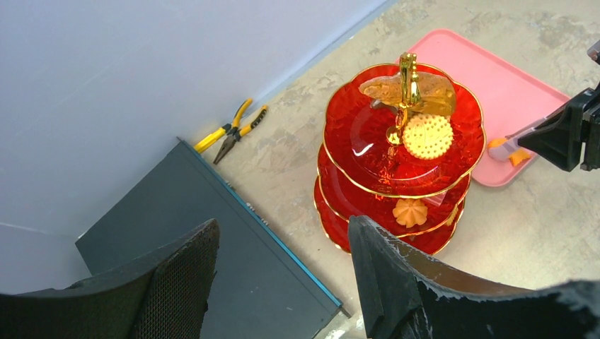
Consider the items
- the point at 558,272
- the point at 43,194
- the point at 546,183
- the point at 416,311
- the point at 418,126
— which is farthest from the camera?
the point at 43,194

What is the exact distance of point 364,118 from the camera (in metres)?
0.327

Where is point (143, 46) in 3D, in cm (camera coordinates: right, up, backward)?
(-25.6, 20.0, -47.9)

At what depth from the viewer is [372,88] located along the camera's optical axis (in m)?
0.300

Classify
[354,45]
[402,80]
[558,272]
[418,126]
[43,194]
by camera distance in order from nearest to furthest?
[402,80] < [418,126] < [558,272] < [43,194] < [354,45]

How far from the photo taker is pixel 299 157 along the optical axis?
596 millimetres

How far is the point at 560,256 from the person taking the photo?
43.9 centimetres

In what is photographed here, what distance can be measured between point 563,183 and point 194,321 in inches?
22.75

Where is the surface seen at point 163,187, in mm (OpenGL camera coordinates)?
(-275, -29, -589)

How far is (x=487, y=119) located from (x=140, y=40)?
59.6 centimetres

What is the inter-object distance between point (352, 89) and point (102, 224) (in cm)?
55.0

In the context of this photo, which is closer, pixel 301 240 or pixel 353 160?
pixel 353 160

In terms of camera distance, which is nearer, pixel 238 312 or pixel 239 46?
pixel 238 312

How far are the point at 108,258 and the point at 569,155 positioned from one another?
73.2cm

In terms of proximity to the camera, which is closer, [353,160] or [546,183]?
[353,160]

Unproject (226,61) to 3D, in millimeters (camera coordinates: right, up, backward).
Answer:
(-151, 213, -582)

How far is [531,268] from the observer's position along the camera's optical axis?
0.442 metres

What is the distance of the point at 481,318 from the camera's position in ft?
0.160

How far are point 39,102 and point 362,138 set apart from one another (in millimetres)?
473

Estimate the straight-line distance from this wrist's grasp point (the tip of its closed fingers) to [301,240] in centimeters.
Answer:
39.7

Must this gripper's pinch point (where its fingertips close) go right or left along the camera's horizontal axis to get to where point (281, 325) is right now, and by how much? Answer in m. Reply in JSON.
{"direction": "left", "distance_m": 0.027}

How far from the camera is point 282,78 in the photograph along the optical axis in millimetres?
680

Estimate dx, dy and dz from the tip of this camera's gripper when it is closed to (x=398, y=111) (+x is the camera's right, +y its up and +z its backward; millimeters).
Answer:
(97, 83, -138)

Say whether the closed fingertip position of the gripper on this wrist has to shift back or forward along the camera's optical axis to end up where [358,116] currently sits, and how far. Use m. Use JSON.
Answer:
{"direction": "forward", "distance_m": 0.179}

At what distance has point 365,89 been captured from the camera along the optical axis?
30.3 centimetres

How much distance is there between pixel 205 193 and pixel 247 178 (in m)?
0.086

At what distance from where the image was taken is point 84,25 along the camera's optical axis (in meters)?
0.416
